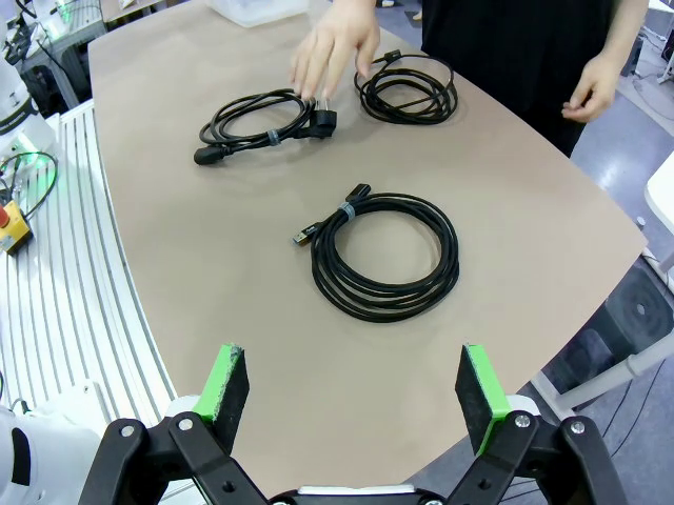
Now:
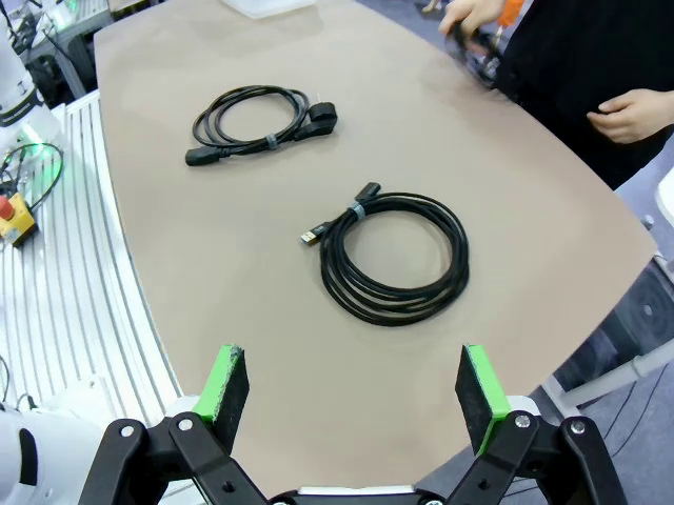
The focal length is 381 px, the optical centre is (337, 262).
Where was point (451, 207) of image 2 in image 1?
[440, 207]
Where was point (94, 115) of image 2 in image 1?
[88, 124]
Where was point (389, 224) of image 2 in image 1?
[379, 223]
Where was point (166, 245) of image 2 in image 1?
[160, 248]
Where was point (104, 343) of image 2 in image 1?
[98, 348]
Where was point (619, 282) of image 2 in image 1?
[609, 276]
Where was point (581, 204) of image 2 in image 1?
[569, 201]
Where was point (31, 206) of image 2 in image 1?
[25, 214]
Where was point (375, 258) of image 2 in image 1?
[366, 256]
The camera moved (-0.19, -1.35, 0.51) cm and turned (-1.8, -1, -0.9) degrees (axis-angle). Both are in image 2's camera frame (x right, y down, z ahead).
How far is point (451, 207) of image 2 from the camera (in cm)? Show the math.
Same point in image 1: (440, 207)
Lens distortion: small
With the camera's turn undone = (440, 207) rotated by (1.8, 1, 0.9) degrees = (449, 196)
Parallax in y = 196 - 207 = -11 px
Pixels from centre = 196 - 262 = -66 px
Depth = (focal length * move down - pixels from centre * move ahead) / parallax = (381 * (-1.35) - (-66) * 0.51) / (-11) = (-514.35 - (-33.66)) / (-11) = -480.69 / (-11) = 43.7 cm
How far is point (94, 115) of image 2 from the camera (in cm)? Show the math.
Same point in image 1: (88, 124)
Lens distortion: too large to triangulate
Estimated depth ~ 78.5 cm
